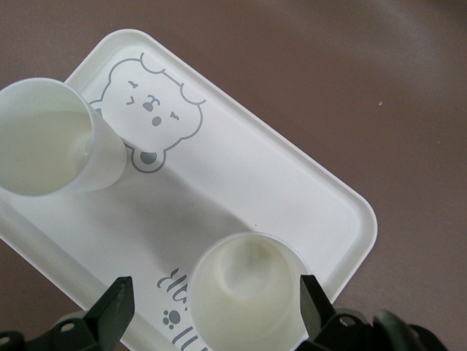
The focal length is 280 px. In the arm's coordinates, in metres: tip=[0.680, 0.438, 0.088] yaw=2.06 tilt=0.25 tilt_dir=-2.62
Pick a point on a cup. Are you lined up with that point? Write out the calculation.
Cup: at (59, 146)
Spot straight below the gripper: (223, 258)
Error right in the picture ~ -0.139 m
Error up in the picture ~ 0.097 m
Picture right, in the arm's axes = (cos(yaw), sin(yaw)) = (cos(2.06), sin(2.06)) = (-0.470, 0.883)
Picture up, in the arm's axes = (-sin(yaw), cos(yaw)) = (-0.883, -0.470)
Move = error right * picture right + error up * picture up = -0.139 * (-0.470, 0.883) + 0.097 * (-0.883, -0.470) = (-0.020, -0.168) m
Goal = tip + move = (0.680, 0.438) + (-0.020, -0.168) = (0.660, 0.270) m
Distance to move = sqrt((-0.020)**2 + (-0.168)**2) = 0.169 m
Lined up (within 0.02 m)? 0.169 >= 0.02, so no
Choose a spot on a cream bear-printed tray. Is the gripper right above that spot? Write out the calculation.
Cream bear-printed tray: at (209, 175)
Spot straight below the gripper: (223, 258)
Error right in the picture ~ -0.012 m
Error up in the picture ~ 0.073 m
Picture right, in the arm's axes = (cos(yaw), sin(yaw)) = (cos(2.06), sin(2.06)) = (-0.470, 0.883)
Picture up, in the arm's axes = (-sin(yaw), cos(yaw)) = (-0.883, -0.470)
Move = error right * picture right + error up * picture up = -0.012 * (-0.470, 0.883) + 0.073 * (-0.883, -0.470) = (-0.059, -0.045) m
Goal = tip + move = (0.680, 0.438) + (-0.059, -0.045) = (0.621, 0.393) m
Distance to move = sqrt((-0.059)**2 + (-0.045)**2) = 0.074 m
Lined up (within 0.02 m)? 0.074 >= 0.02, so no
